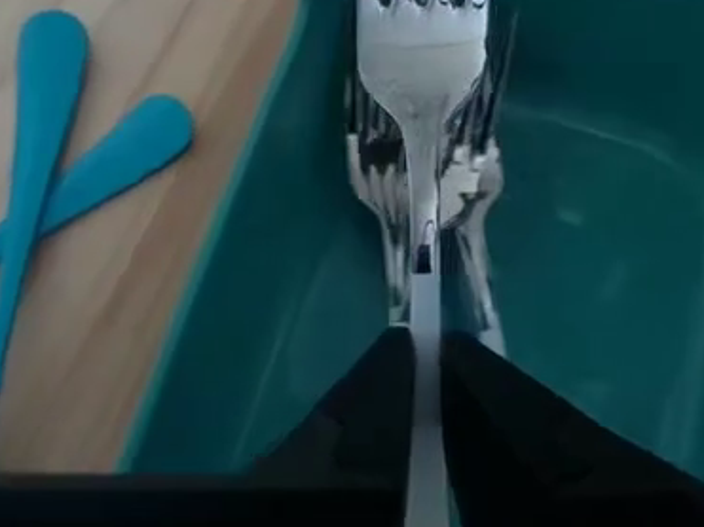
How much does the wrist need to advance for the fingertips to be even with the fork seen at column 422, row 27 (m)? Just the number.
0.019
